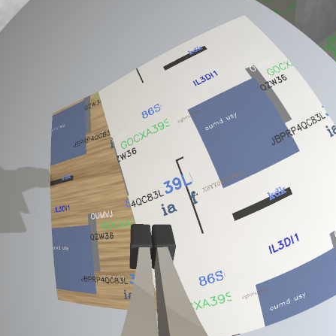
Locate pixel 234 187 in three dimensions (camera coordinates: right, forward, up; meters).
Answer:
(0.057, 0.182, -0.016)

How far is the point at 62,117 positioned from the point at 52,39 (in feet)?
0.697

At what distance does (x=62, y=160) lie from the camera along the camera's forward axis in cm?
24.8

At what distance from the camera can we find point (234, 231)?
17.3 centimetres

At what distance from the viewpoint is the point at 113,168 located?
223mm

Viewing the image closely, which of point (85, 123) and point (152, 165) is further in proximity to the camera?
point (85, 123)

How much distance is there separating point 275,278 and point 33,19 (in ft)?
2.286

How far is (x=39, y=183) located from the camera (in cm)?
25.5

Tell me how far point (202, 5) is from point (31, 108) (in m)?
0.304

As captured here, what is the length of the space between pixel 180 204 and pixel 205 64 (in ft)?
0.479

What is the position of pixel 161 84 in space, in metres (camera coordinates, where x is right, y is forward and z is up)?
(-0.004, 0.226, 0.090)

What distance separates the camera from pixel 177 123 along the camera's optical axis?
211 mm

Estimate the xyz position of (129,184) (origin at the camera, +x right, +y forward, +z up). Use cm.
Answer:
(-3.7, 21.2, -1.6)

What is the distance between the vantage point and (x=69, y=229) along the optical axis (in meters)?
0.223

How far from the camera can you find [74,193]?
231mm

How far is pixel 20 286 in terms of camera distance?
22.9cm

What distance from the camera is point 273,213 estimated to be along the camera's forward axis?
0.167 m

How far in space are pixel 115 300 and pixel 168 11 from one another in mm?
358

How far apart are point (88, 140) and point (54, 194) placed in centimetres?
7.9
